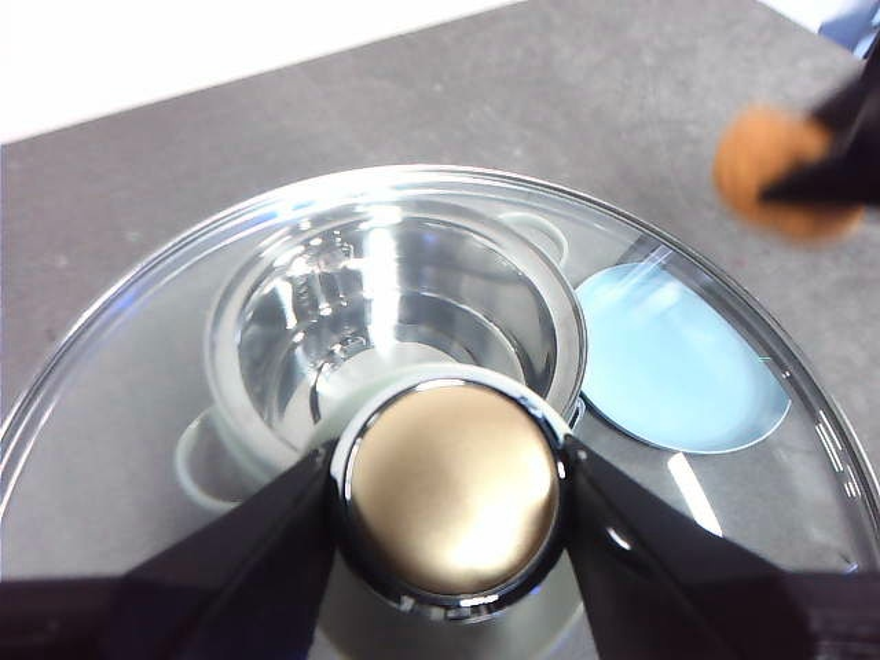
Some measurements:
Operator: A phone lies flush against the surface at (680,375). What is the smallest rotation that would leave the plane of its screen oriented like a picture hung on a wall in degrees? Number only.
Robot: 90
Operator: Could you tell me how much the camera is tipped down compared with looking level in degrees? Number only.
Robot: 53
